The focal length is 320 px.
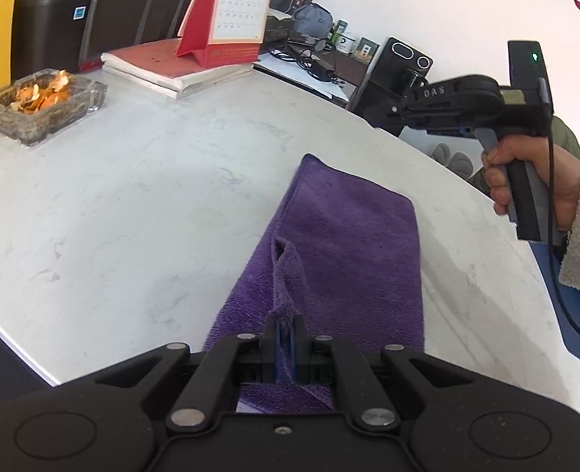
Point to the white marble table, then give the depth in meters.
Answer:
(125, 208), 0.267 meters

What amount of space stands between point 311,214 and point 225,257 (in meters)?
0.11

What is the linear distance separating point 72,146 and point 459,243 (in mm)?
538

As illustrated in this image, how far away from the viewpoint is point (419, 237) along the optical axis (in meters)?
0.41

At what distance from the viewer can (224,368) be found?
0.08m

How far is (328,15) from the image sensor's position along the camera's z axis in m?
1.56

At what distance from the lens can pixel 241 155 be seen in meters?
0.39

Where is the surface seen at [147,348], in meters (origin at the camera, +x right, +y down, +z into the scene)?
(-0.094, 0.074, 0.191)

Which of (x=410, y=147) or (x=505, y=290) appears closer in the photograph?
(x=505, y=290)

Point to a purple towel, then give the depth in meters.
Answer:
[346,243], 0.332 meters

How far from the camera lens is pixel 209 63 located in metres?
0.51

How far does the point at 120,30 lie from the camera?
1.428ft

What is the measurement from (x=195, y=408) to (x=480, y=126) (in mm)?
312

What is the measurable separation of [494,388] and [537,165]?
0.25m

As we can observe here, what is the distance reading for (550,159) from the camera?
20.8 centimetres

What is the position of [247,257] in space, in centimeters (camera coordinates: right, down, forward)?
(-3.6, 1.8, 28.3)

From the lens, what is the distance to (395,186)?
1.636ft

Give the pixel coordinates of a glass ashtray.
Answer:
(43,104)

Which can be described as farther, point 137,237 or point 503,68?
point 503,68

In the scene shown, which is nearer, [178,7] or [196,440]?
[196,440]
